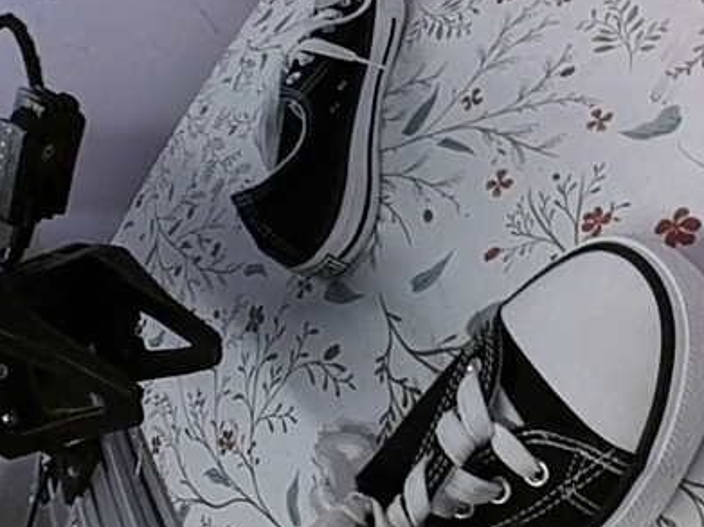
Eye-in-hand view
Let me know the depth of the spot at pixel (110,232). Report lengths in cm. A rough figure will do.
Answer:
It's roughly 73 cm from the lens.
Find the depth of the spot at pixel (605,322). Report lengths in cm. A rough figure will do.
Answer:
Depth: 17 cm.
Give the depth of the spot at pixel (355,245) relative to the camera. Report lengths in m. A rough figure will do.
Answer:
I'd estimate 0.32 m.
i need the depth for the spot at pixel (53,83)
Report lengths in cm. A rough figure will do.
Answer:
63 cm from the camera.
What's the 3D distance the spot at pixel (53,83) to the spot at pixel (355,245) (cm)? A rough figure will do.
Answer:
50 cm or so.
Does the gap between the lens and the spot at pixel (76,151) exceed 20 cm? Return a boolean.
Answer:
True
